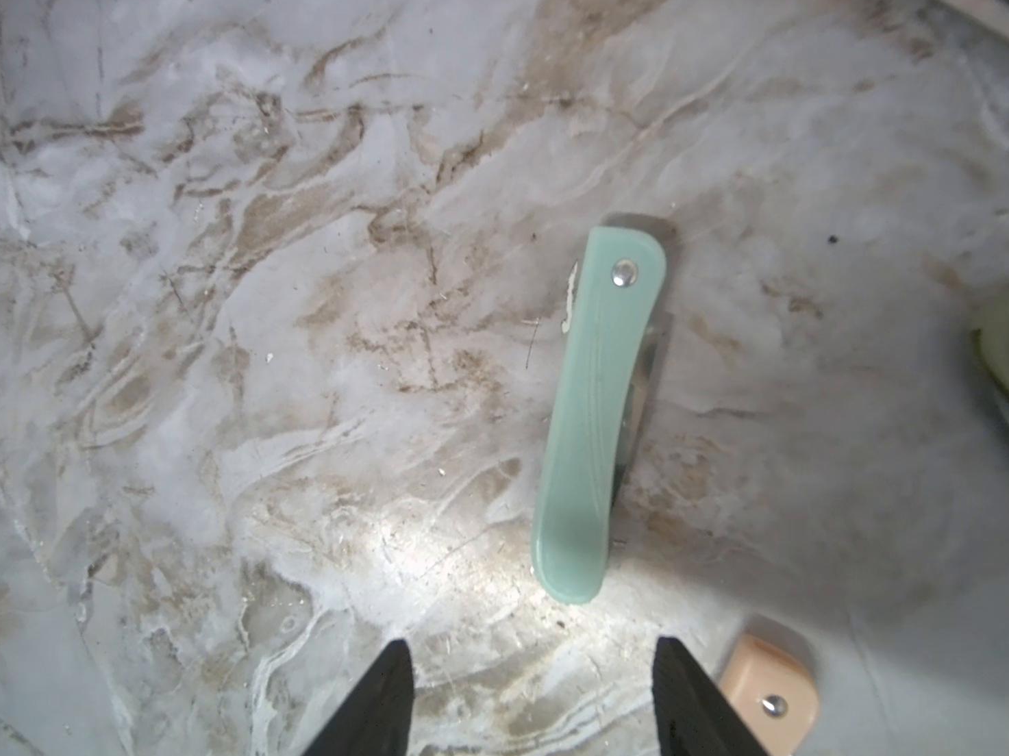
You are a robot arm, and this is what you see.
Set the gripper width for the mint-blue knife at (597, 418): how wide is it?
about 2.5 centimetres
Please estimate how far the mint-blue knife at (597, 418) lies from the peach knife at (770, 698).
about 8.0 centimetres
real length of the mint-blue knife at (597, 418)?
about 10.2 centimetres
